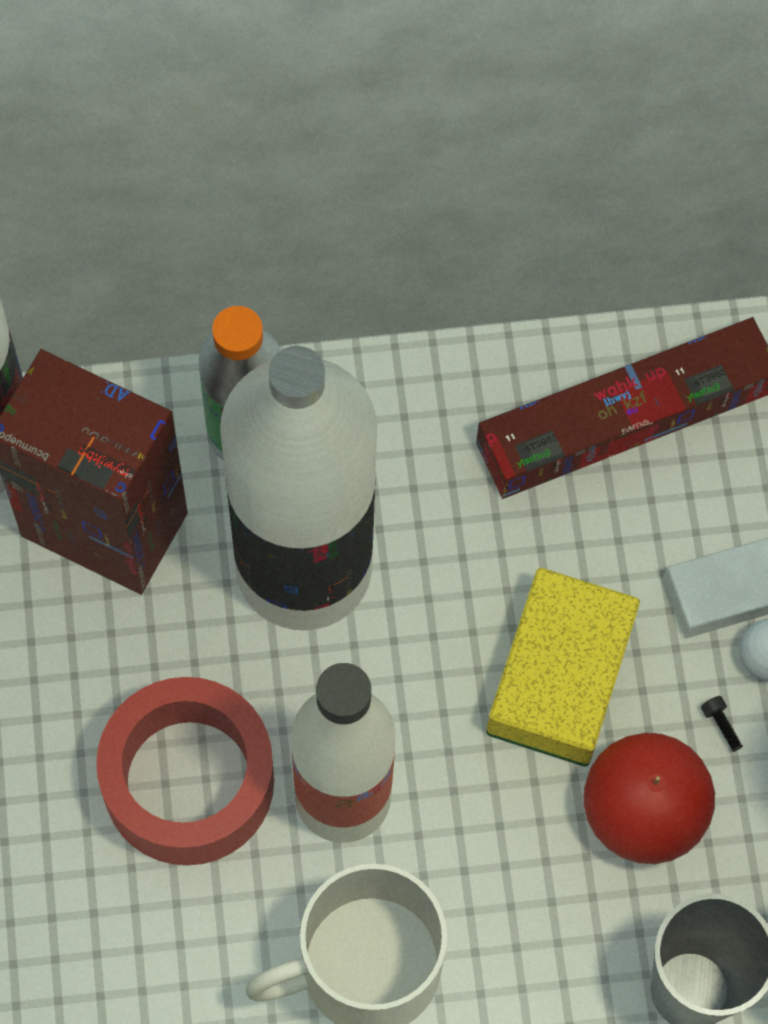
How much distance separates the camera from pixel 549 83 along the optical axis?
1.825 metres

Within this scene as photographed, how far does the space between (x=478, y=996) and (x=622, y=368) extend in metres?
0.414

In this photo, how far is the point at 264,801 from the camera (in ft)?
5.190

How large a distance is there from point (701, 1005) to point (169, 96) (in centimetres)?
70.5

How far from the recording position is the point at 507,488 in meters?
1.676

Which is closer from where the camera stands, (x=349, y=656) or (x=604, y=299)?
(x=349, y=656)

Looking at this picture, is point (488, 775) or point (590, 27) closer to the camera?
point (488, 775)

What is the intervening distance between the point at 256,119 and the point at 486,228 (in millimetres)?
270

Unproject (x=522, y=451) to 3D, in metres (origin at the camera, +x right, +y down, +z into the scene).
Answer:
(0.089, -0.039, 1.665)

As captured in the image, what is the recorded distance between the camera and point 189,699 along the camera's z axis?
1.591 m

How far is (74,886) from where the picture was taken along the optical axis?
62.92 inches

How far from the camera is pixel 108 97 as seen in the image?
177.1 centimetres

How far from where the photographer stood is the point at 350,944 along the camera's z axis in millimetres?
1584

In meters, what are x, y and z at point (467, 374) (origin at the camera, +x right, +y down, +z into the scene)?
(0.055, -0.091, 1.723)

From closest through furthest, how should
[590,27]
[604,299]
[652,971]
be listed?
[652,971], [590,27], [604,299]

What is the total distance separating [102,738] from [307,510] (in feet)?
0.745

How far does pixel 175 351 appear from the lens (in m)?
2.172
